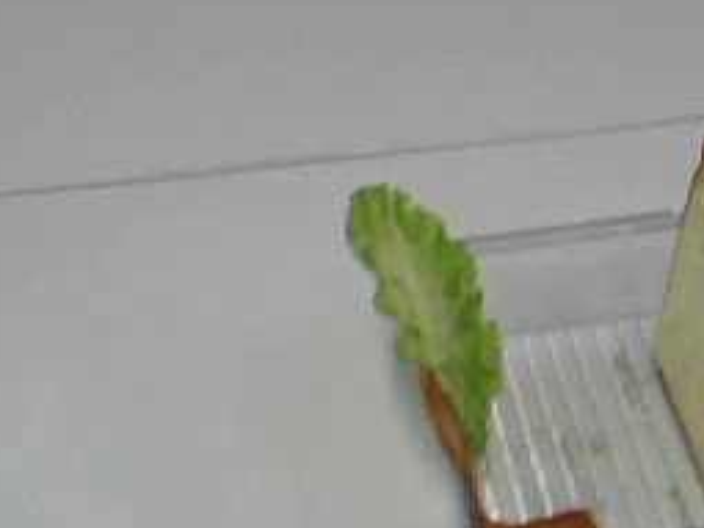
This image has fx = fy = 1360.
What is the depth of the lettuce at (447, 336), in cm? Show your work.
True span ≈ 11.1 cm
Opposite edges: (386, 187), (489, 435)
Apparent span = √((489 - 386)² + (435 - 187)²) = 269 px
Distance = focal length × true span / apparent span = 1360 × 11.1 / 269 = 56.1 cm
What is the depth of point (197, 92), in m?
0.797
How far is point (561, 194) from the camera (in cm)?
71.4
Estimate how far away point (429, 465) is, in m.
0.566
